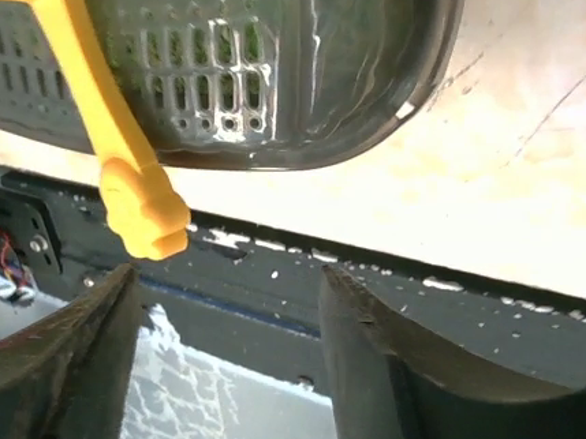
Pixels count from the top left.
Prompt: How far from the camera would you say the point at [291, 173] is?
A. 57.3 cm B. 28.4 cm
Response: B

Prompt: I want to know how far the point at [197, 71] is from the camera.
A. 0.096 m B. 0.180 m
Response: B

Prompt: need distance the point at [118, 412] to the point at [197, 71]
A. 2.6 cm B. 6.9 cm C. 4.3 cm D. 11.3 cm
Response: D

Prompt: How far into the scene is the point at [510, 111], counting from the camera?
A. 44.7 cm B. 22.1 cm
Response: B

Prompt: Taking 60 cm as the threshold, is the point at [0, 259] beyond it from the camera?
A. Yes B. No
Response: B

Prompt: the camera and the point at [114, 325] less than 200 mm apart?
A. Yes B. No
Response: A

